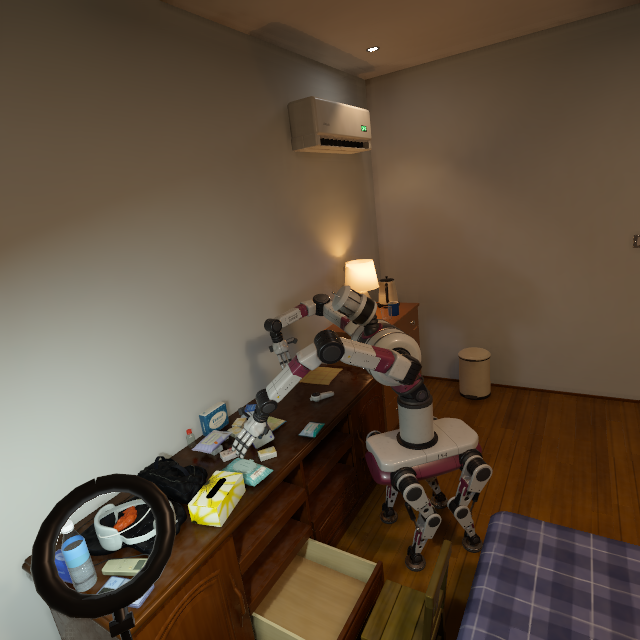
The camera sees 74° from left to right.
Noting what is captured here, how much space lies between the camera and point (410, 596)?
1.57m

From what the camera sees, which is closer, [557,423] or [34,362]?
[34,362]

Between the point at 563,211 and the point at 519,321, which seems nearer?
the point at 563,211

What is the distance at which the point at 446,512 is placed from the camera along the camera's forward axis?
7.570 feet

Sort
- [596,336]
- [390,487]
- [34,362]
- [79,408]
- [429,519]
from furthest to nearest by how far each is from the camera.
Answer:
1. [596,336]
2. [390,487]
3. [429,519]
4. [79,408]
5. [34,362]

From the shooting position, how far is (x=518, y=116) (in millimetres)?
2974

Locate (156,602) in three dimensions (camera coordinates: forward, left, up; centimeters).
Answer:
(122.5, 47.5, -82.0)

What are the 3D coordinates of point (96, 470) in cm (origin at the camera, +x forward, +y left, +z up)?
(164.0, 86.8, -58.5)

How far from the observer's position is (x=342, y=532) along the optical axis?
87.20 inches

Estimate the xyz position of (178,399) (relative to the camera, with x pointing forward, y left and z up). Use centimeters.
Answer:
(196.4, 65.8, -37.0)

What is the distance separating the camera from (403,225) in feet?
11.92

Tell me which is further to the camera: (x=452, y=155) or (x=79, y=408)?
(x=452, y=155)

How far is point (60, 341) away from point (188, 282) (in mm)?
622

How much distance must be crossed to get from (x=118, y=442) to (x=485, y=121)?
3.13 metres

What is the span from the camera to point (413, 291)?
3764 mm

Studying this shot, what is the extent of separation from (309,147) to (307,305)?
3.340ft

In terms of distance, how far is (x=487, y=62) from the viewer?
2974mm

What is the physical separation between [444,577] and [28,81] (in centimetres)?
217.1

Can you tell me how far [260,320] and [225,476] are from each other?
3.357 feet

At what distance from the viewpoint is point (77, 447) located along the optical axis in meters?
1.57

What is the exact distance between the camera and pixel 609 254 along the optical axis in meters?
2.94

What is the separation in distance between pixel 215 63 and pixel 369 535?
8.245 ft

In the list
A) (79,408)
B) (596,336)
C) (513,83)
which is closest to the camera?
(79,408)
